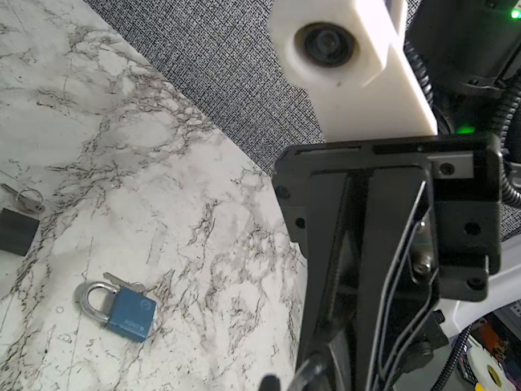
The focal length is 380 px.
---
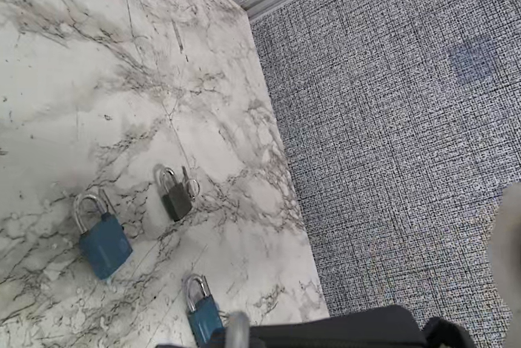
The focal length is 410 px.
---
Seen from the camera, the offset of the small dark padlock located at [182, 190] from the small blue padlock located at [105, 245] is 5 centimeters to the right, 2 centimeters up and 12 centimeters forward.
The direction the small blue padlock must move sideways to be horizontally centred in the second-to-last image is right.
